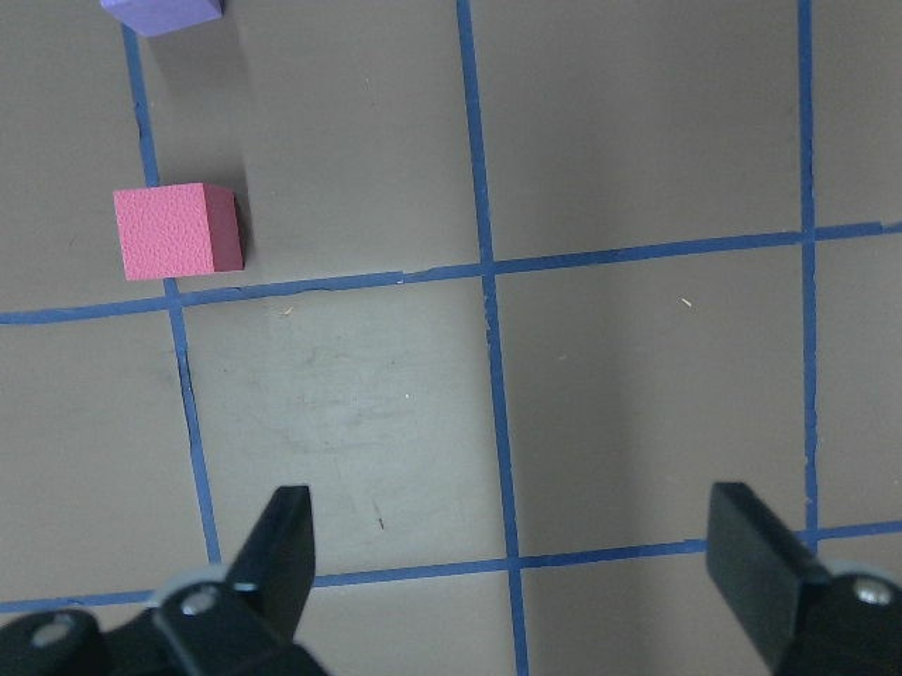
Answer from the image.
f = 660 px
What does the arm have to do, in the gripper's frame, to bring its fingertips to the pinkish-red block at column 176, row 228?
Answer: Move the gripper 8.1 in left, 2.0 in up and 11.2 in forward.
